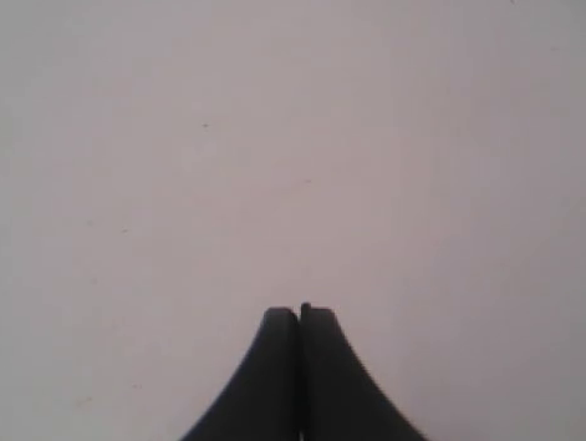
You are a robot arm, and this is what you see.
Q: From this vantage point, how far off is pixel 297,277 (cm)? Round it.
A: 26
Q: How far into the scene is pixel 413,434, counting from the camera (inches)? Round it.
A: 3
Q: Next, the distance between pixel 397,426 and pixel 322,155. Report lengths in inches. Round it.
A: 9
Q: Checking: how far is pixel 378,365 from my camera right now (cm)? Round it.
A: 23
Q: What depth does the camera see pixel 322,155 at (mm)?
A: 303
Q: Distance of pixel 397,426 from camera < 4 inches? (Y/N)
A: Y
